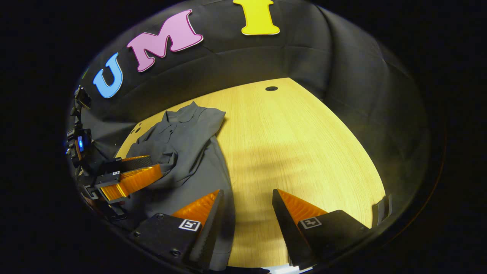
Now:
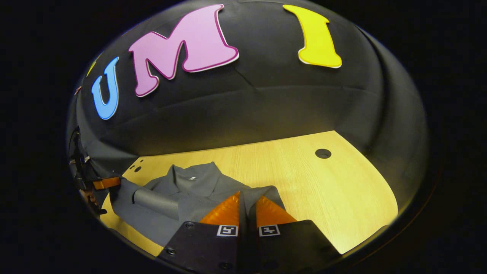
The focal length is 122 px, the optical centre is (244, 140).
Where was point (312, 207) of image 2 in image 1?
[251, 114]
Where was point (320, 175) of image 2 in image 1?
[262, 100]
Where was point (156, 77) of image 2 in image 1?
[153, 58]
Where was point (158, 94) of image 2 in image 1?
[154, 67]
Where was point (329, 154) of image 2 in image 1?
[276, 89]
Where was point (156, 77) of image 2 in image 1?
[153, 57]
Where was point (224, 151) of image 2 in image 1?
[202, 97]
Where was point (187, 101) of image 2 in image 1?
[174, 68]
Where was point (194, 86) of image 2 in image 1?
[179, 58]
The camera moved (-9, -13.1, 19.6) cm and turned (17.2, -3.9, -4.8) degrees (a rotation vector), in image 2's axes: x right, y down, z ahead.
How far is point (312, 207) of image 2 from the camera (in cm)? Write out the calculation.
Match in image 1: (251, 114)
Lens distortion: too large to triangulate
Depth ≈ 18.9 cm
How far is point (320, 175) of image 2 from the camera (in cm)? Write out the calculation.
Match in image 1: (262, 100)
Lens distortion: too large to triangulate
Depth ≈ 25.8 cm
